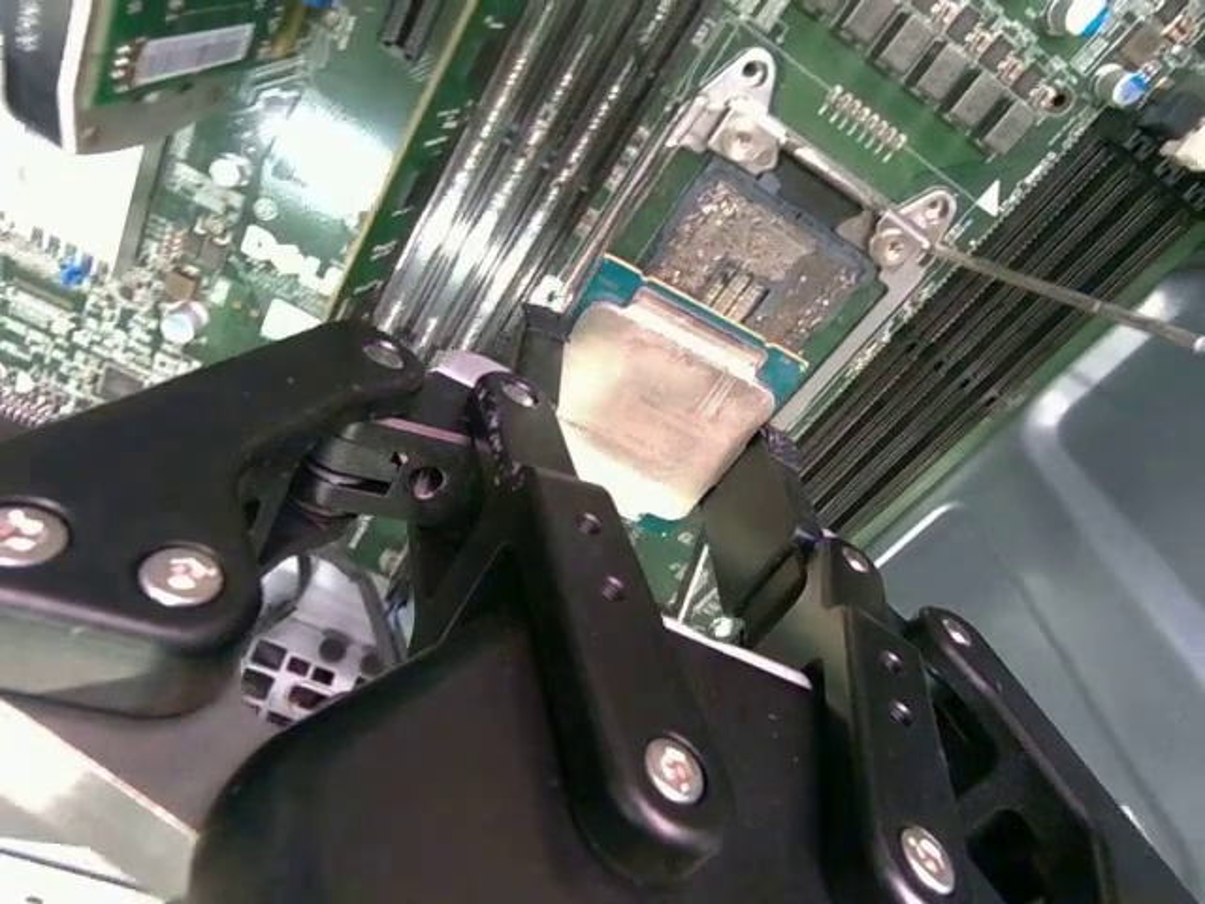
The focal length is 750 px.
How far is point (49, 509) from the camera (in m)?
0.058
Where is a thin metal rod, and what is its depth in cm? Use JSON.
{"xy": [1083, 300], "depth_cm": 14.0}
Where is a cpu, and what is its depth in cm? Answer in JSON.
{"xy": [659, 398], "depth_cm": 14.3}
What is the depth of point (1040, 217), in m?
0.179
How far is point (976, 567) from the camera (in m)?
0.204
